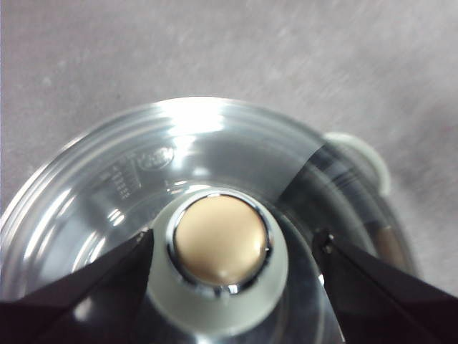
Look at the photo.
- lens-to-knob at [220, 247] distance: 13.7cm
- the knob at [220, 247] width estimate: 4.0cm
